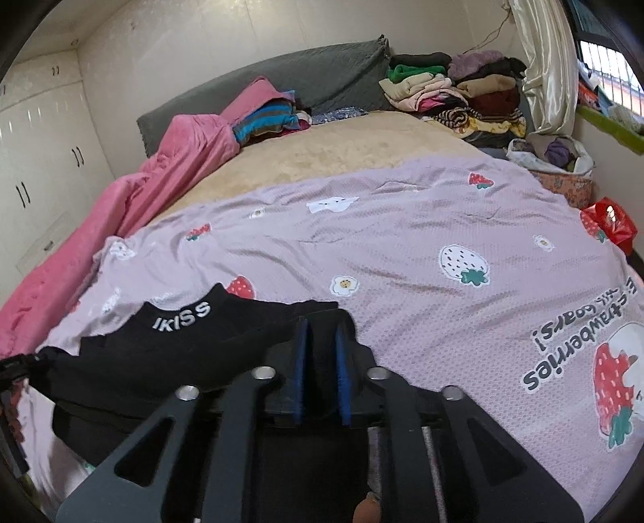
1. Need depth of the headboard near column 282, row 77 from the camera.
1422mm.
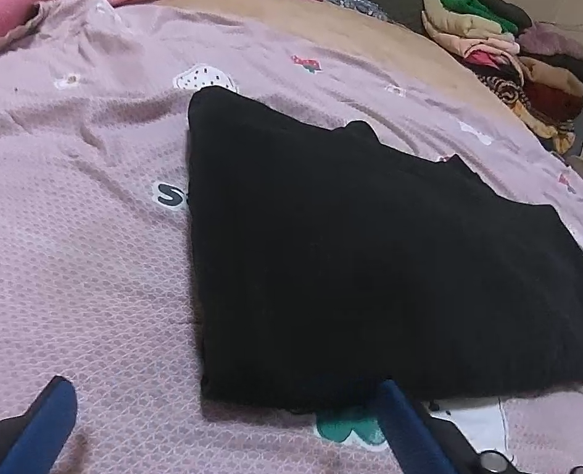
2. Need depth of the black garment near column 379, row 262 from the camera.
212mm.
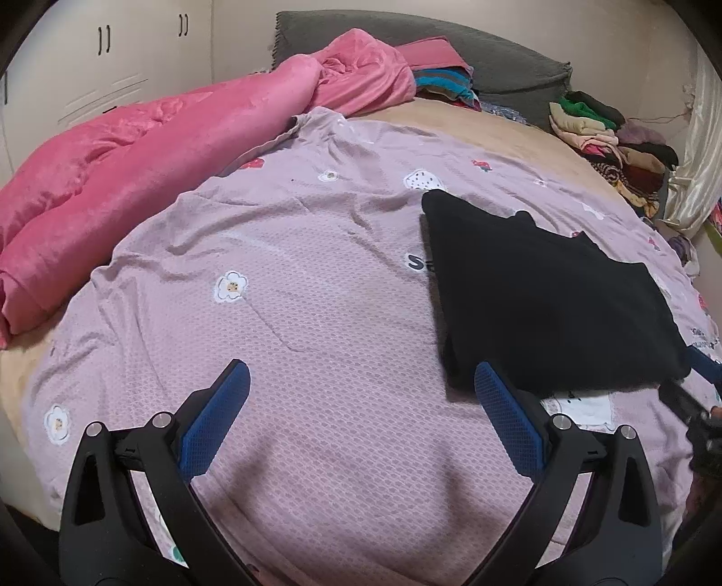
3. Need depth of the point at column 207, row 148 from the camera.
328mm.
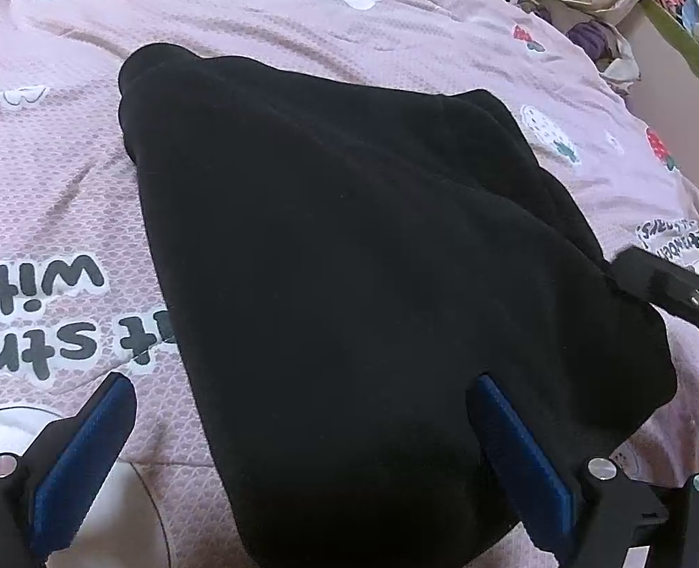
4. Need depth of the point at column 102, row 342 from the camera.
141mm.
